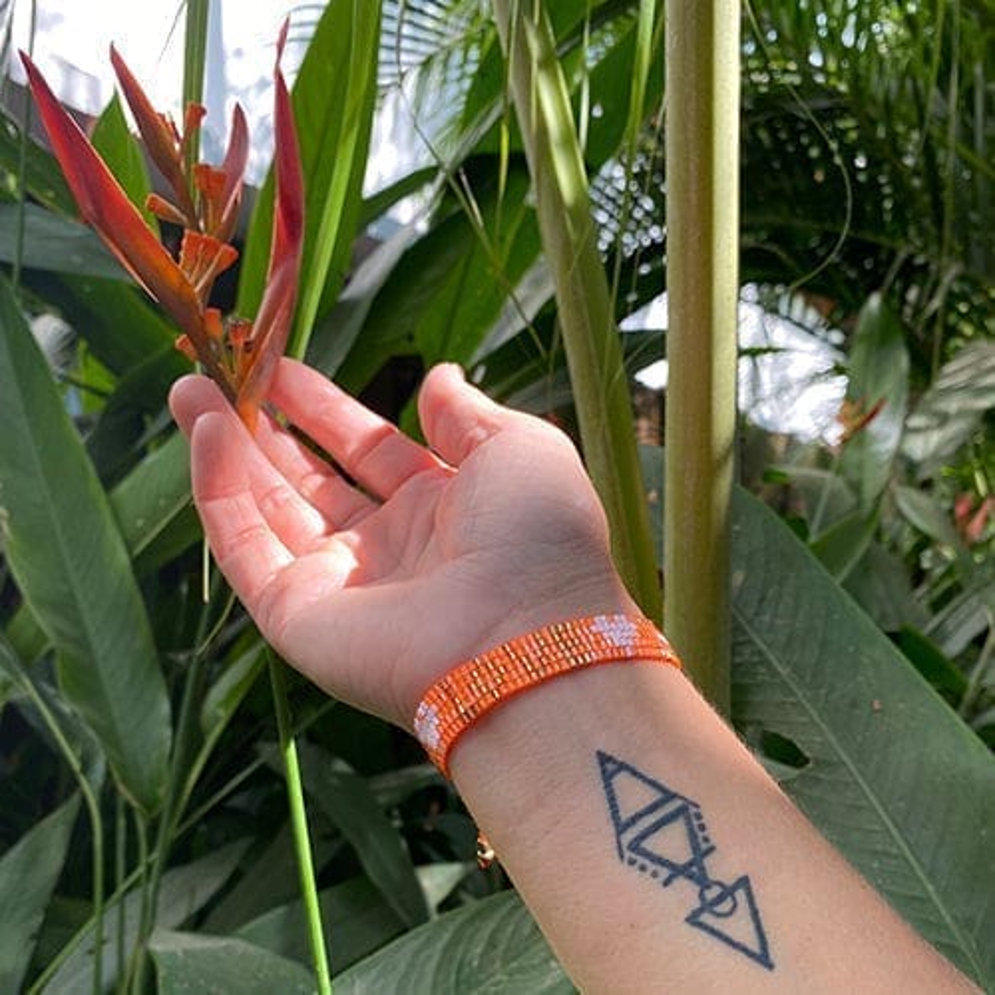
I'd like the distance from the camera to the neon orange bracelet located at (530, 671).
about 0.410m
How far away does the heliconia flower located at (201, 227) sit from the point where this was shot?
about 0.380m
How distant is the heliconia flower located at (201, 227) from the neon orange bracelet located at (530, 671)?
about 0.120m
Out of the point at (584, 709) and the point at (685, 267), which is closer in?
the point at (584, 709)
